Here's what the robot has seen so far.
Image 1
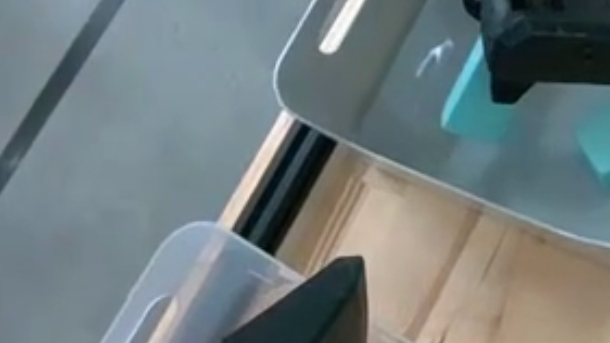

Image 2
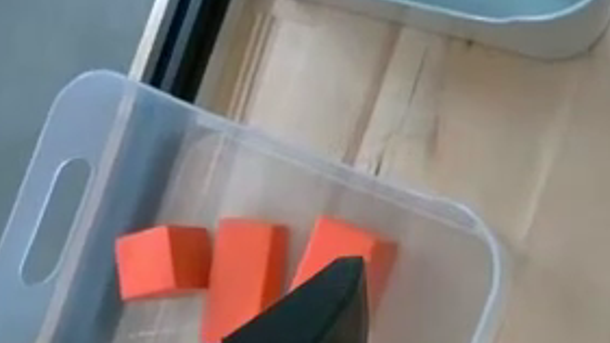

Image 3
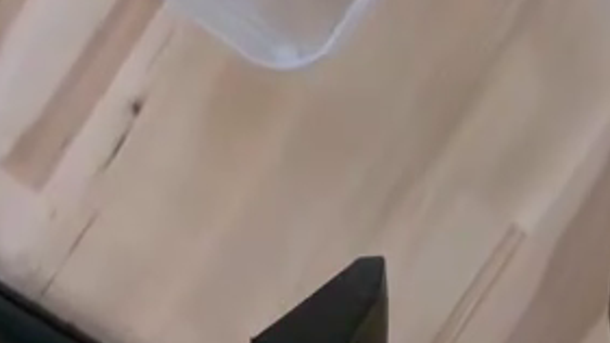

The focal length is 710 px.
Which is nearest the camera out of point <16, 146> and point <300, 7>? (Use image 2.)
point <300, 7>
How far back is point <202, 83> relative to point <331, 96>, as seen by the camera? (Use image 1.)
129.0 cm
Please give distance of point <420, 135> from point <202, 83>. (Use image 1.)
132.9 cm
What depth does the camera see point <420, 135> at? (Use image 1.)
37.9 cm
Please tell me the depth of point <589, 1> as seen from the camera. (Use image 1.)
21.7 cm
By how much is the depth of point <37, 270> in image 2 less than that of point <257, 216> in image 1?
6.0 cm
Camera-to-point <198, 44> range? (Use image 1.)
171.5 cm
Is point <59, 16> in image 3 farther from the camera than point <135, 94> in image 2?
yep
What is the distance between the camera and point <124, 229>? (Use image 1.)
162.3 cm
